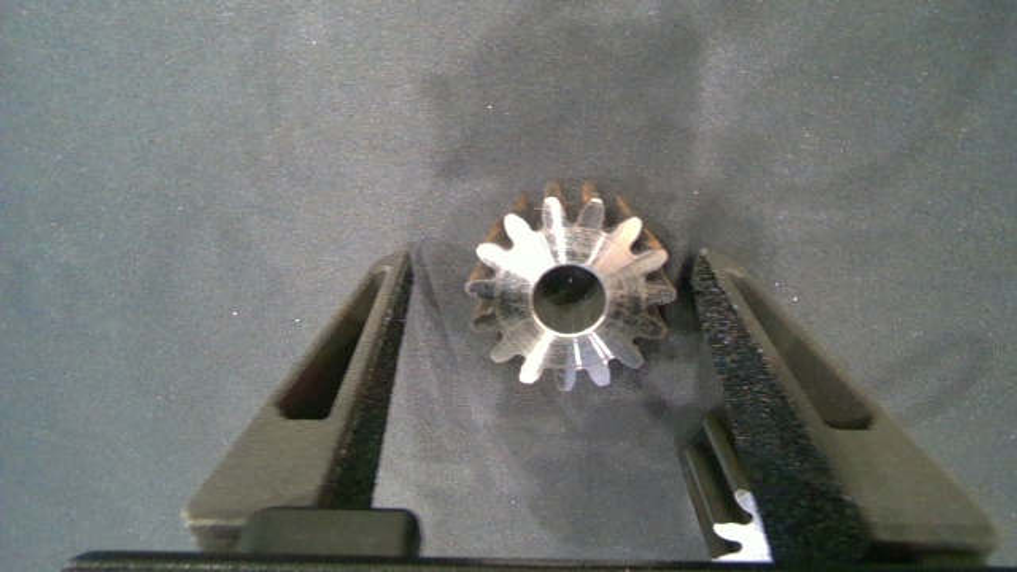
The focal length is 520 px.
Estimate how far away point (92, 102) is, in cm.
12.7
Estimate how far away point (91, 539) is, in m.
0.174
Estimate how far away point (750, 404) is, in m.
0.090
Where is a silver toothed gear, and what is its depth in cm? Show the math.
Pixel: (569, 285)
Edges: (493, 229), (632, 337)
Size in pixels = √((632 − 493)² + (337 − 229)²) = 176 px
True size ≈ 3.8 cm
Depth = focal length × true size ÷ size in pixels = 520 × 3.8 ÷ 176 = 11.2 cm
